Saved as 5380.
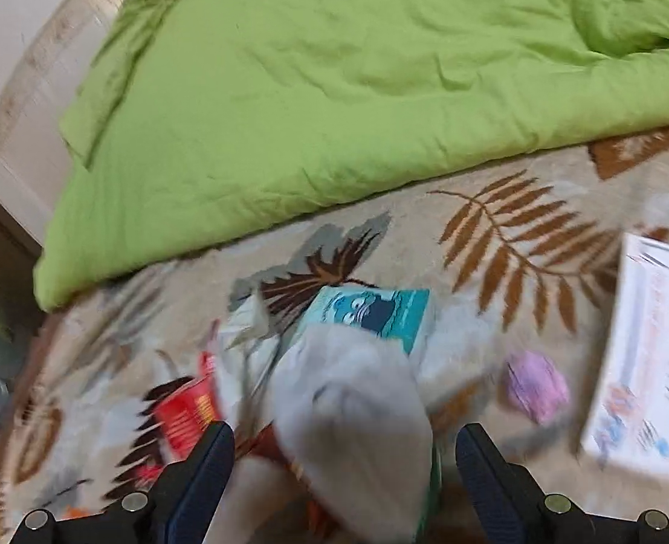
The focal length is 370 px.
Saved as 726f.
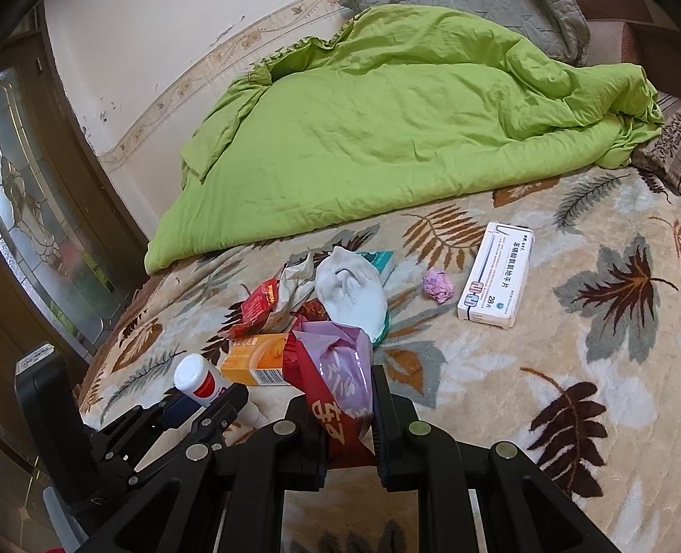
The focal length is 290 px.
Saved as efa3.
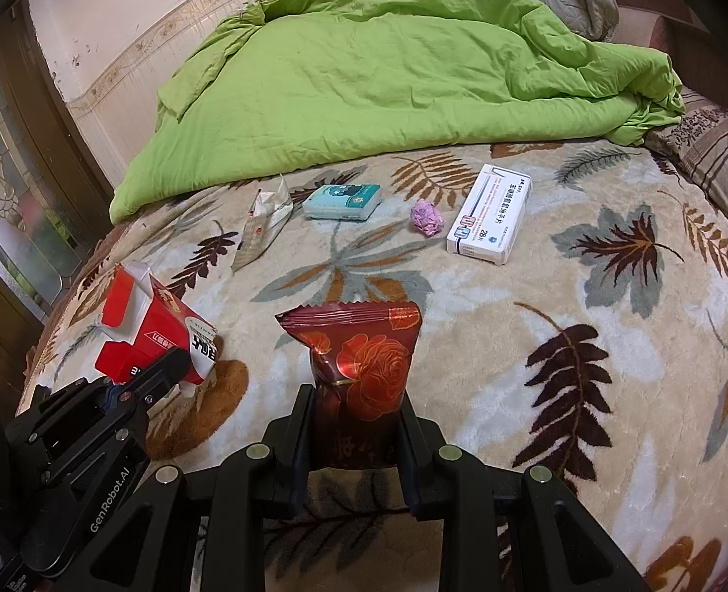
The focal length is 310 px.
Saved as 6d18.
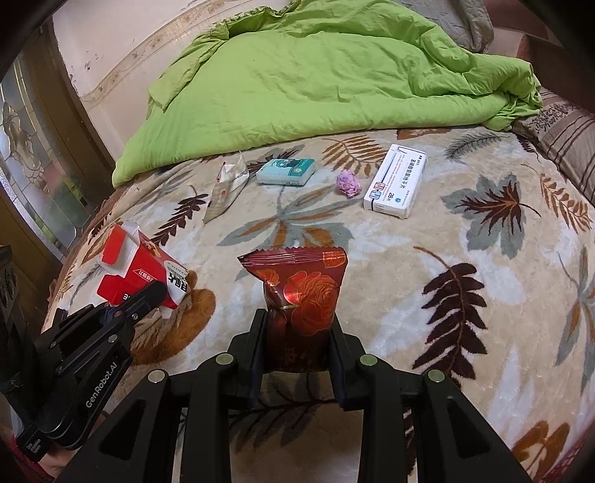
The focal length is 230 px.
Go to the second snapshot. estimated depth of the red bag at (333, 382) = 9.0 centimeters
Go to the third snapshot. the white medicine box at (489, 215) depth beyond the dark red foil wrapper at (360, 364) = 15.1 centimeters
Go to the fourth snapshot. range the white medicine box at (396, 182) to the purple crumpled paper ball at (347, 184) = 5.8 centimeters
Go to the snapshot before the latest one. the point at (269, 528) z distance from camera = 12.4 centimeters
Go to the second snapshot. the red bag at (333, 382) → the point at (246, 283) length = 37.0 centimeters
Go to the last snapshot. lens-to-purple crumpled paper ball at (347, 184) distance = 25.5 centimeters
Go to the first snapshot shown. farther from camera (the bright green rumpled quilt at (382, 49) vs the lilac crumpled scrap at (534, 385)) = the bright green rumpled quilt
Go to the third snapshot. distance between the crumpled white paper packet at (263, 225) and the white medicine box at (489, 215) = 22.9 centimeters
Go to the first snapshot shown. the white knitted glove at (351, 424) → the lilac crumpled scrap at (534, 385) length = 8.0 centimeters
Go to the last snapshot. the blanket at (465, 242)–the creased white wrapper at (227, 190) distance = 30.6 centimeters
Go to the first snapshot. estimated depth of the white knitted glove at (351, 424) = 13.4 centimeters
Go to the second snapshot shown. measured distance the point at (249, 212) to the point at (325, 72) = 43.6 centimeters
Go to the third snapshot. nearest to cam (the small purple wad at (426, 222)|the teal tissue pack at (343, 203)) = the small purple wad
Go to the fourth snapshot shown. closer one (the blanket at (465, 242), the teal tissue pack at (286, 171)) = the blanket
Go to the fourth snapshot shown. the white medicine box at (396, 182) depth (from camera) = 23.2 centimeters
